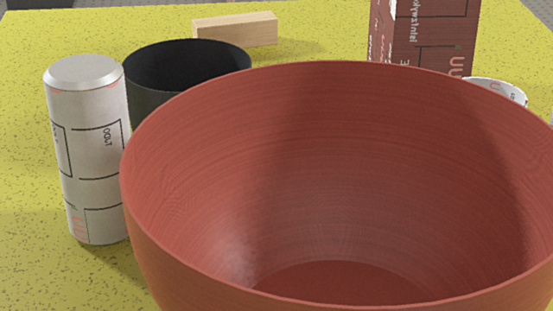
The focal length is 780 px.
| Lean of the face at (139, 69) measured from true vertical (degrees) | 2 |
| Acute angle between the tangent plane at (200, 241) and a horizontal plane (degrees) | 58 |
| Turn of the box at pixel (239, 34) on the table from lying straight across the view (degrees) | 17 |
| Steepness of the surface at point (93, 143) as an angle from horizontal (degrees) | 90 |
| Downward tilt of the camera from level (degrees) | 31 |
